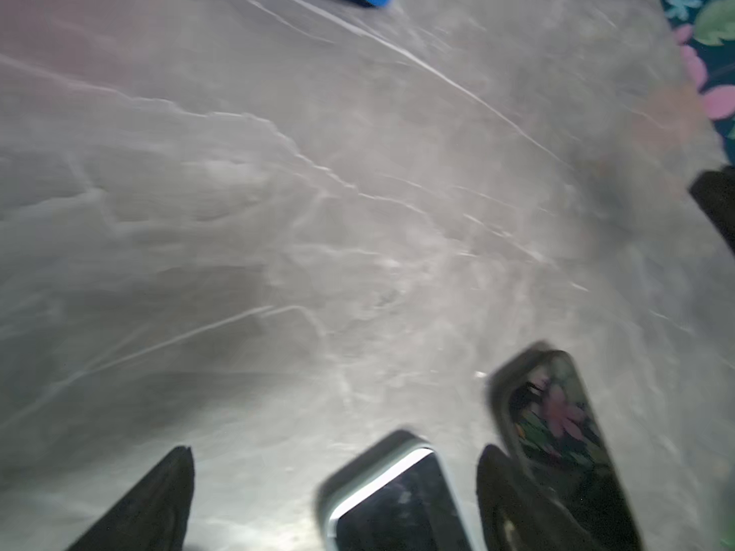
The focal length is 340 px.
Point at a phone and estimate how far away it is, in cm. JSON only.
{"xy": [389, 515], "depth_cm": 17.6}
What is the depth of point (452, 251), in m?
0.232
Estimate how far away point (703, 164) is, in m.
0.380
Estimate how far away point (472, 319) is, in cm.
22.8
